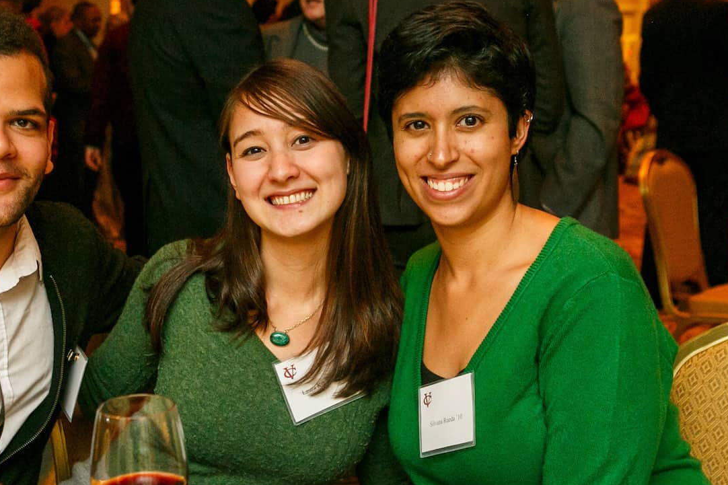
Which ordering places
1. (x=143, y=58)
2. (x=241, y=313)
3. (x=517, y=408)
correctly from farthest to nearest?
1. (x=143, y=58)
2. (x=241, y=313)
3. (x=517, y=408)

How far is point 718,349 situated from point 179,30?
200 cm

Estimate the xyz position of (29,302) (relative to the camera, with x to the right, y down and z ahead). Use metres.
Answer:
(-0.58, 0.10, 1.64)

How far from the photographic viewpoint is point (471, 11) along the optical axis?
1.48 meters

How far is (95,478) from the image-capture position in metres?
0.99

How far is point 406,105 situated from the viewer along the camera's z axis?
1541 millimetres

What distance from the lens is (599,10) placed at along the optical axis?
3.23m

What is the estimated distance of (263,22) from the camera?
5.58 meters

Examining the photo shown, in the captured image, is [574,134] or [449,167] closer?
[449,167]

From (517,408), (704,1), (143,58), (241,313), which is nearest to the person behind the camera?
(517,408)

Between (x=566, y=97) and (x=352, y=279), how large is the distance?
1.78m

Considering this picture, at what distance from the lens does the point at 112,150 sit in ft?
16.4

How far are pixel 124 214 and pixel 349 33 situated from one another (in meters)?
3.49

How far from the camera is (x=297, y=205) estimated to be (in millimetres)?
1679

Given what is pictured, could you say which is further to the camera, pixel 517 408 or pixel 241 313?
pixel 241 313

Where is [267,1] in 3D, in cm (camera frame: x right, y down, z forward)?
(-58, -144, 574)

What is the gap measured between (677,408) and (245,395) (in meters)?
0.69

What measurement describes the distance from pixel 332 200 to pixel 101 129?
338cm

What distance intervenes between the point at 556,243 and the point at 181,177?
189 centimetres

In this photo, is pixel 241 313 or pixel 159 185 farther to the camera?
pixel 159 185

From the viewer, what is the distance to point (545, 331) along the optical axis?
142 centimetres

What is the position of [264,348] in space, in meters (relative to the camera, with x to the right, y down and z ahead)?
(-0.17, 0.18, 1.66)

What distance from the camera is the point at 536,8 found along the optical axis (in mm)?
2636
